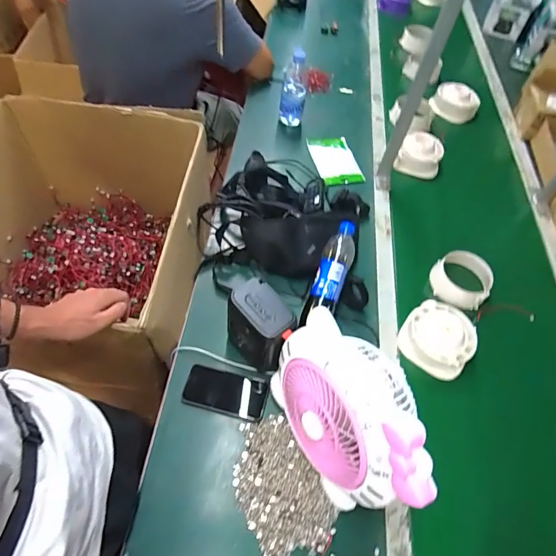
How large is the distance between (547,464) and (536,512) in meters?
0.114

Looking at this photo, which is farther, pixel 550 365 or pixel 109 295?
pixel 550 365

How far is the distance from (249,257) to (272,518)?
49.2cm

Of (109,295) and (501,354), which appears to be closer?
(109,295)

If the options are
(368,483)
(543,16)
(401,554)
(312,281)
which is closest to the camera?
(368,483)

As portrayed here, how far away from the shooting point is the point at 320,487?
626mm

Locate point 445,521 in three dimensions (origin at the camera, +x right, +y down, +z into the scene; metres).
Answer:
(0.432, 0.629, 1.001)

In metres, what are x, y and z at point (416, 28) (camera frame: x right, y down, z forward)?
(0.482, -0.866, 1.348)

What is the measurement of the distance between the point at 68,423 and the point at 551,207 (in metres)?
1.107

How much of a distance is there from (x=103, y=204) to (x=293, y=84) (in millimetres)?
635

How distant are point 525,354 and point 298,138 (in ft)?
2.766

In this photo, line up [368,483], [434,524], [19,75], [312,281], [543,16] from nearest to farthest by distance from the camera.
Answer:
[368,483] → [312,281] → [434,524] → [543,16] → [19,75]

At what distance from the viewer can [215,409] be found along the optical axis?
2.260ft

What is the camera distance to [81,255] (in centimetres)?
90.6

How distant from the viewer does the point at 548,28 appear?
1.353 meters

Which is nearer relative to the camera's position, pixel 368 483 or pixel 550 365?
pixel 368 483

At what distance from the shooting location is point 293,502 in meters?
0.608

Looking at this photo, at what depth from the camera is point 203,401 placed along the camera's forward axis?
2.270 feet

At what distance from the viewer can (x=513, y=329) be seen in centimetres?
100.5

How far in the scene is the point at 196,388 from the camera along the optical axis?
0.702m

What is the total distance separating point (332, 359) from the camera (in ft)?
1.679

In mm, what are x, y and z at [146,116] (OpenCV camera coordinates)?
(-294, -363, 869)

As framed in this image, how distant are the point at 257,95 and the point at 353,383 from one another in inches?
39.32
